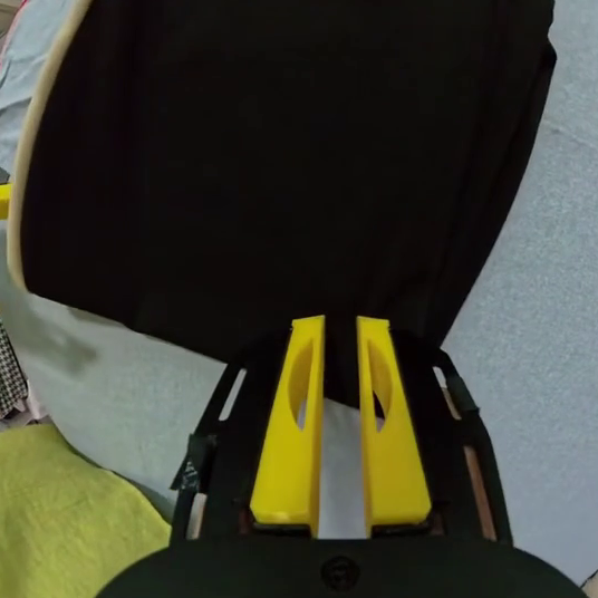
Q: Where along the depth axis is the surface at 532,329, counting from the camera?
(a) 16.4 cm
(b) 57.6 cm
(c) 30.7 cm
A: a
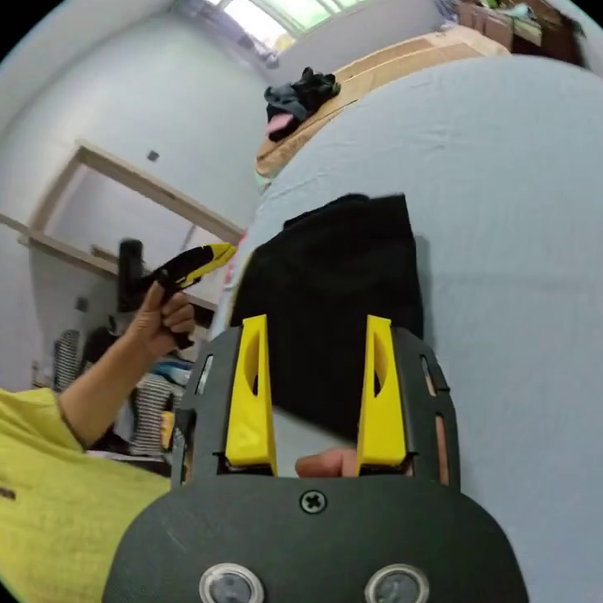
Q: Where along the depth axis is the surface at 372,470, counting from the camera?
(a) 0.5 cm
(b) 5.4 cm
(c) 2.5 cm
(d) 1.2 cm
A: b
